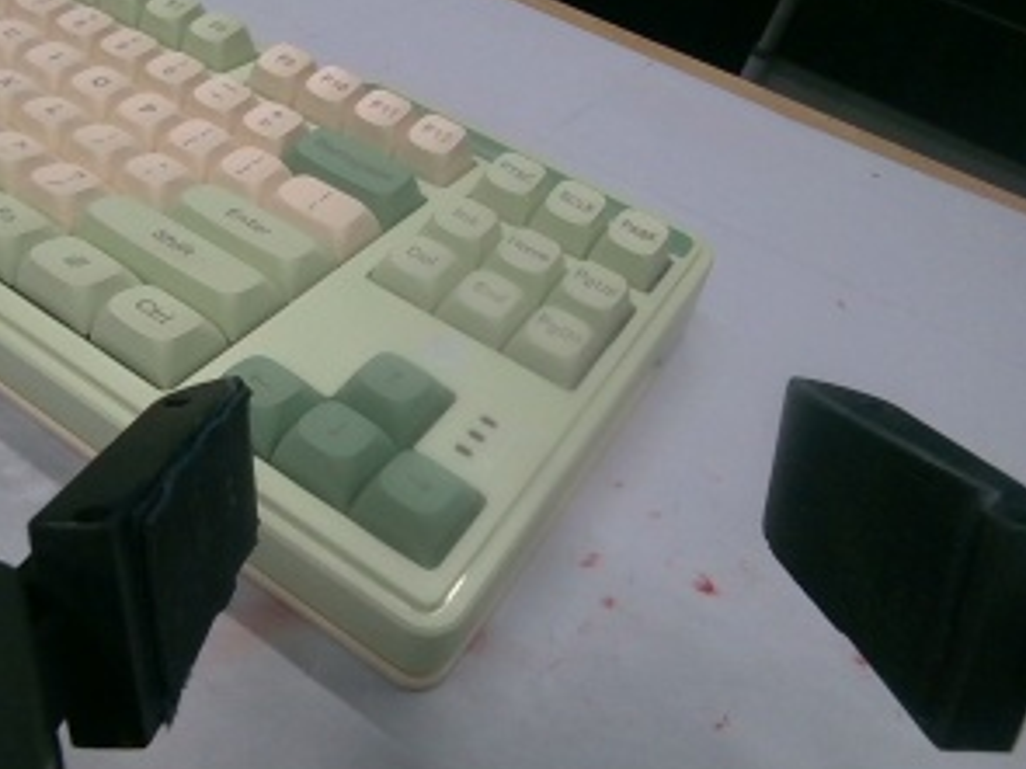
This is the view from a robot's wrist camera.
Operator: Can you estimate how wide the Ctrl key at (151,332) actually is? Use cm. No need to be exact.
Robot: roughly 2 cm
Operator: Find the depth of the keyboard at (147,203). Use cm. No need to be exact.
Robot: roughly 19 cm
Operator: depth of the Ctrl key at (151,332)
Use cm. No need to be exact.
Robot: roughly 15 cm
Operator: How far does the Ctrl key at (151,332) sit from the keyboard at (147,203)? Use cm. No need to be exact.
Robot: roughly 5 cm
